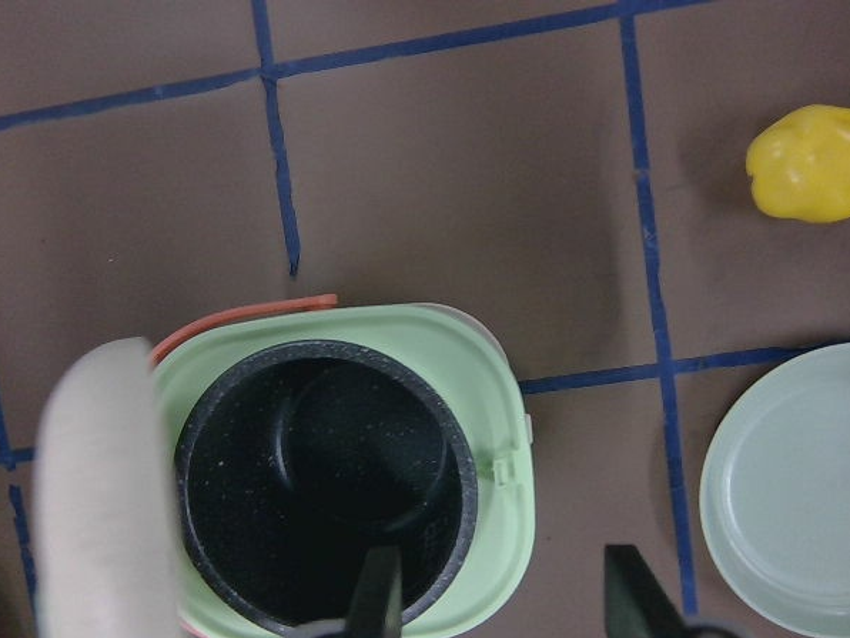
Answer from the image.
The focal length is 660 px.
Camera view: the black inner pot at [328, 478] left or right of the gripper? -> Left, as far as I can tell.
What forward distance along the gripper's axis separates the fingertips from the black inner pot at [328, 478]? Roughly is fine. -> About 26 centimeters, forward only.
